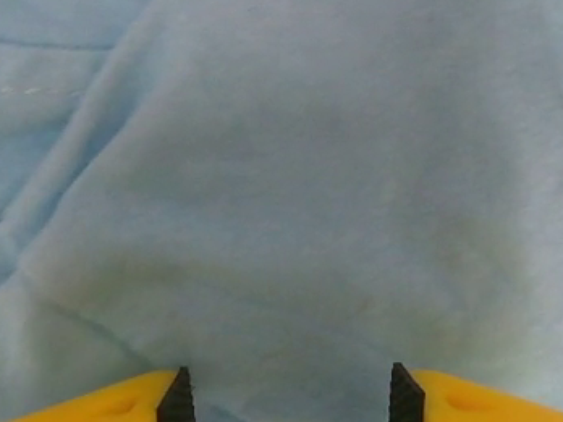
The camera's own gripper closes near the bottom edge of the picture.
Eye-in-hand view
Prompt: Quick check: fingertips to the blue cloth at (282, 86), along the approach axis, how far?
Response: about 0.9in

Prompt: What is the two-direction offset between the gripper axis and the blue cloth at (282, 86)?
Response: left: 0.1in and up: 1.6in

